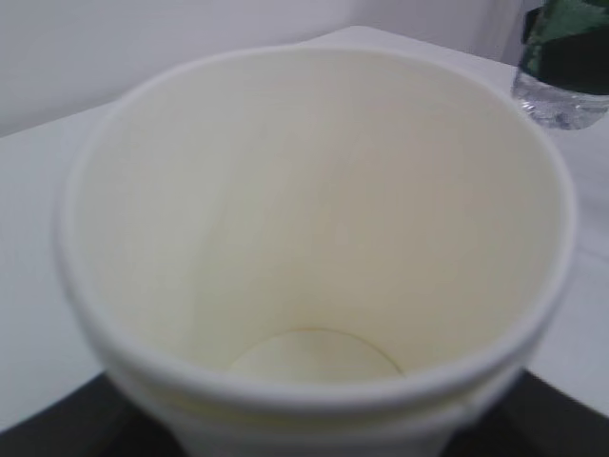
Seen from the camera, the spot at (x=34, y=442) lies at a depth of 62 millimeters.
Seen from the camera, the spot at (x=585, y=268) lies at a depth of 309 millimeters.
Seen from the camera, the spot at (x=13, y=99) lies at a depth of 385 millimeters.
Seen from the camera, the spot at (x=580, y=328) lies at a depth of 266 millimeters.
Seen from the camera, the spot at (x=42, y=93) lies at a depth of 402 millimeters.
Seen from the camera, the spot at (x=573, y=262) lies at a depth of 302 millimeters.
